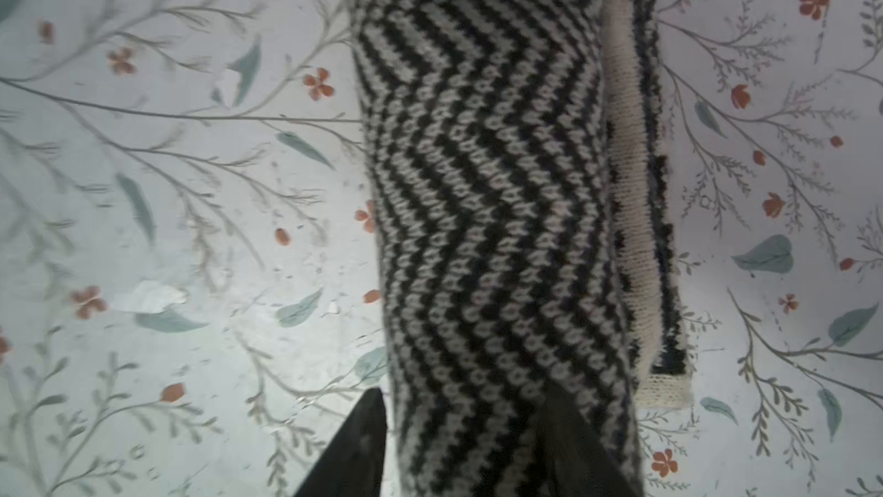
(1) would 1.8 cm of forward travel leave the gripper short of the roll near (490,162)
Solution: yep
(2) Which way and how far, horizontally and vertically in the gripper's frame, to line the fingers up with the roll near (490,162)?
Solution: right 0.7 cm and up 4.8 cm
